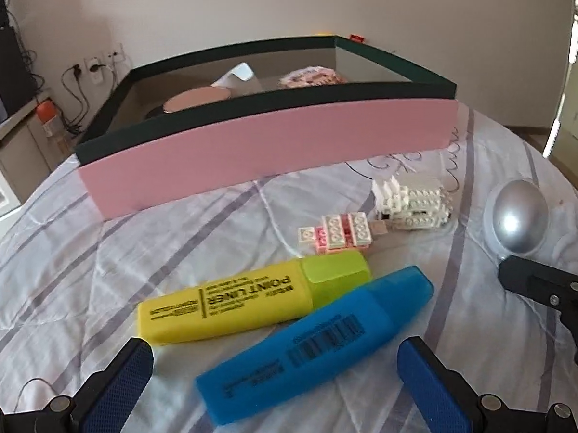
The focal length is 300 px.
Does the yellow highlighter at [289, 290] measure under 5 cm across? (Y/N) -> Y.
To move the yellow highlighter at [289, 290] onto the spot where the blue highlighter at [329, 340] is, which way and how far in camera left/right, up/down and forward/back? -> Right 1.3 cm, down 1.6 cm, back 1.7 cm.
